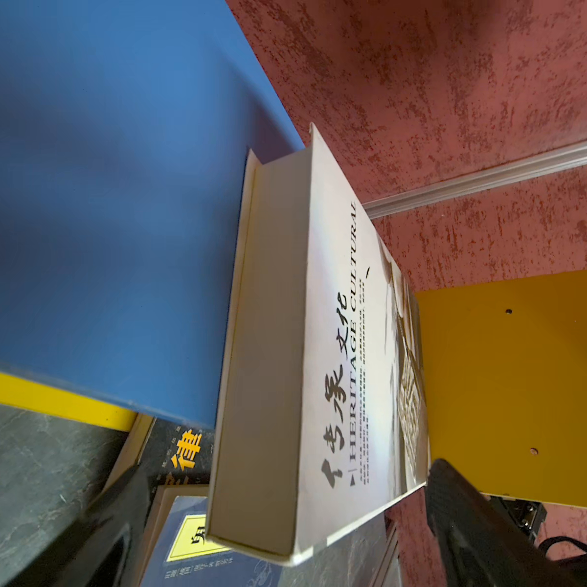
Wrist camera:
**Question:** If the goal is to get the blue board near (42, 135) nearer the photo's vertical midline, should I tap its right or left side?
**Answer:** Left.

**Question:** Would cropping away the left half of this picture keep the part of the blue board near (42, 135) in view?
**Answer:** No.

